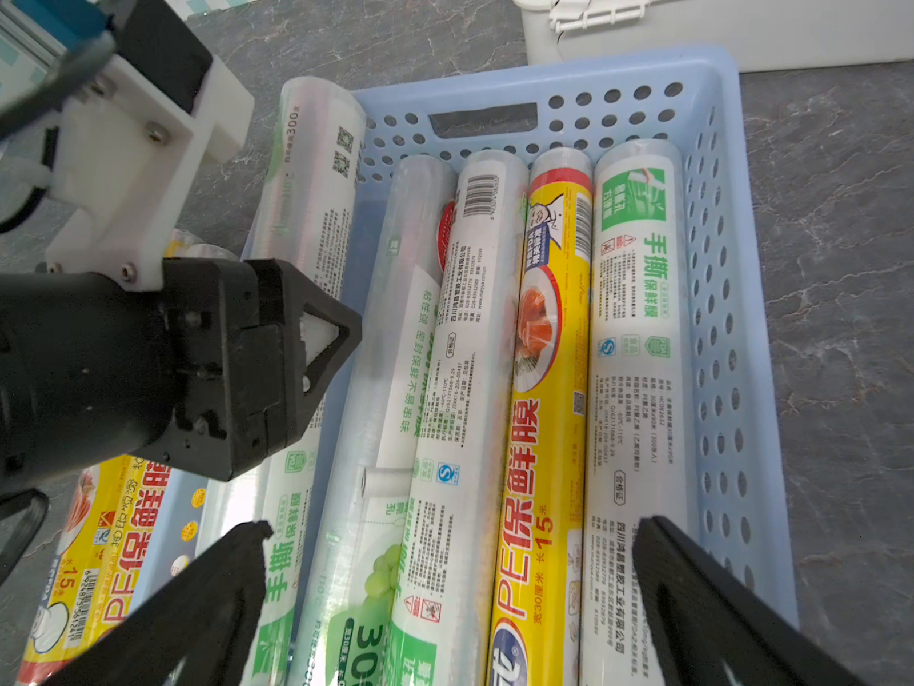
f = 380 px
side-to-side offset of the green label at (632, 198) from fingertips
(Unit: mm) Tell me briefly.

100 mm to the right.

side-to-side offset of the basket at (670, 94) from fingertips
(Unit: mm) Tell me briefly.

119 mm to the right.

Is the green label at (632, 198) still farther away than 340 mm along the line the tool tip is pointing? Reply YES or NO.

NO

Estimate the vertical offset, in the tool frame, from the end-effector axis to the green label at (632, 198). (Unit: mm) Answer in a sentence.

Jog 55 mm up.

Looking at this photo, what's the depth of the basket at (670, 94)? (Unit: mm) Answer in a sentence.

I'd say 207 mm.

In the wrist camera image, does the gripper need to move up or down to point straight at the basket at (670, 94)? Answer in a sentence.

Go up to aim at the basket at (670, 94).

